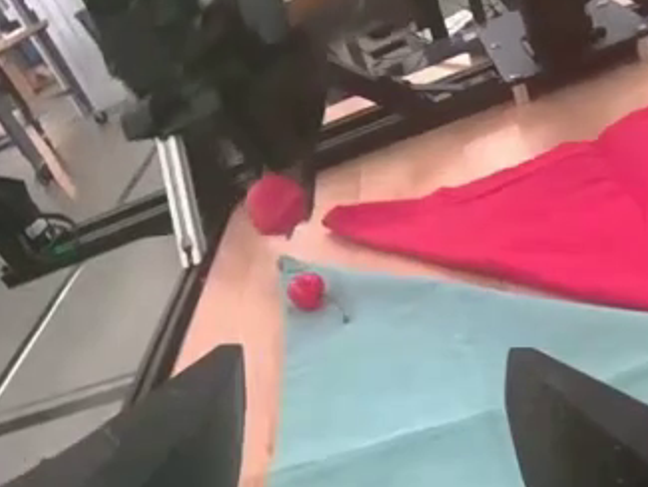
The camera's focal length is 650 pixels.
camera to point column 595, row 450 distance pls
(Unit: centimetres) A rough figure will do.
The estimated depth of point column 595, row 450 from the camera is 8 cm.
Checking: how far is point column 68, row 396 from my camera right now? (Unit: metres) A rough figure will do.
The camera sees point column 68, row 396 at a depth of 2.19 m.
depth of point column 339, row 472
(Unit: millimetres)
From the lens, point column 339, row 472 is about 304 mm away.
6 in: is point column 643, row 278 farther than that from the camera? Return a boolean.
true
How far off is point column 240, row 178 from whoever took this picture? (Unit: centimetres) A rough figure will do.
Seen from the camera, point column 240, row 178 lies at a depth of 67 cm.
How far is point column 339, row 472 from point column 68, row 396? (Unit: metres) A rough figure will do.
Measured point to point, point column 339, row 472 and point column 68, row 396 are 2.13 m apart.
